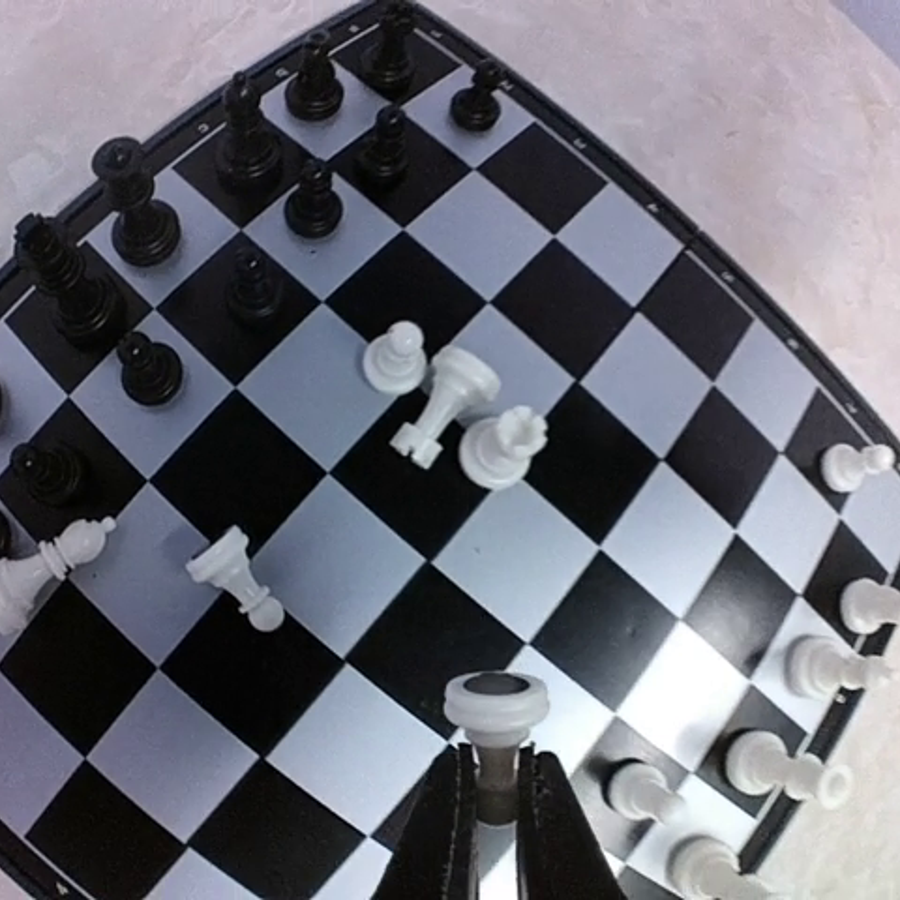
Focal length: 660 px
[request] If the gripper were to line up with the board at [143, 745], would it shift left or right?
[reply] I'm going with left.
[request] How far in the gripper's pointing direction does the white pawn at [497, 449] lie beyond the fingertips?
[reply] Close to 78 mm.
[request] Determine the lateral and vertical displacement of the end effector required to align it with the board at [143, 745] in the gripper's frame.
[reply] Move 82 mm left and 34 mm down.
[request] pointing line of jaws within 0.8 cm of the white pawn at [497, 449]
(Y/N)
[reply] N
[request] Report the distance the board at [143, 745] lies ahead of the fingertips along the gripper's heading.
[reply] Looks like 26 mm.
